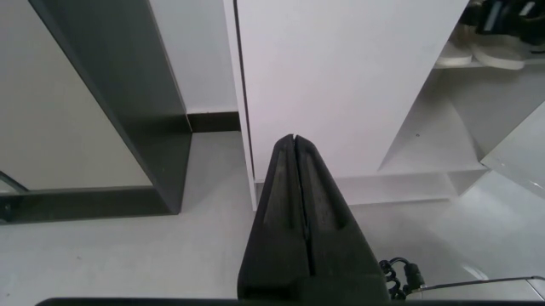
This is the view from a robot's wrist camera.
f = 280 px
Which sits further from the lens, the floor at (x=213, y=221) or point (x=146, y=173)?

floor at (x=213, y=221)

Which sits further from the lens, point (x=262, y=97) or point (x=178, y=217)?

point (x=178, y=217)

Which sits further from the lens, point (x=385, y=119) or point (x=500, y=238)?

point (x=500, y=238)

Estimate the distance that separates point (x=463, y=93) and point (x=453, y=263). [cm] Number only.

40

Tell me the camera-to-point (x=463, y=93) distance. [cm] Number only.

65

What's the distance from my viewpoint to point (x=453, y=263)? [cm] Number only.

62

